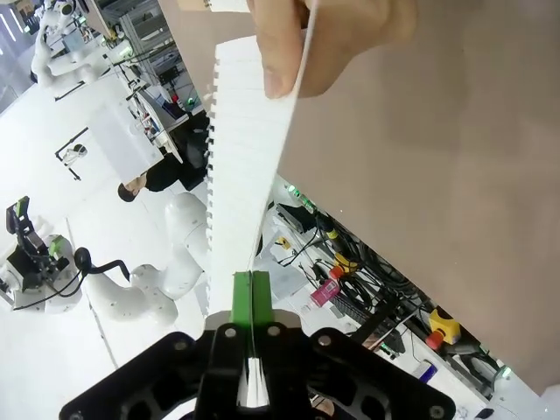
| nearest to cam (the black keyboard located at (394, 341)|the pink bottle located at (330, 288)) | the black keyboard |
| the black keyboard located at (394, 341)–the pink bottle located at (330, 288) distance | 31.4 centimetres |
